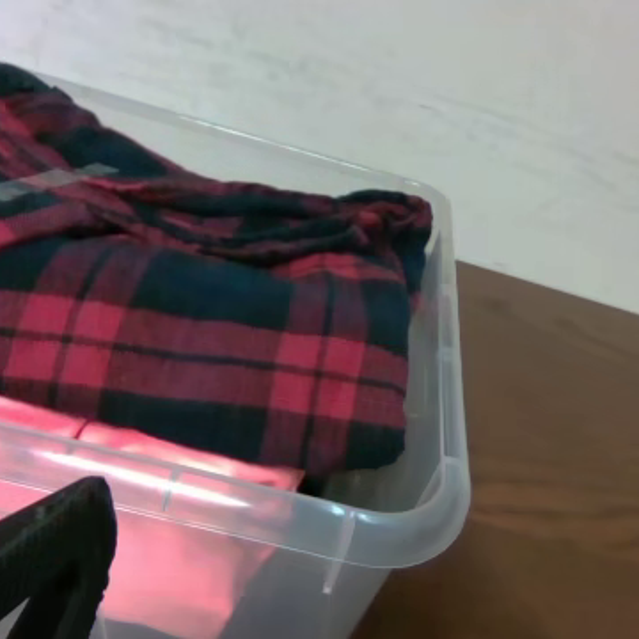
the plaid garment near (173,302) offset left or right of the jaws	left: 7.5 centimeters
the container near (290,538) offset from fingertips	left: 2.7 centimeters, down: 3.9 centimeters and forward: 3.5 centimeters
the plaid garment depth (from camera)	19.0 centimeters
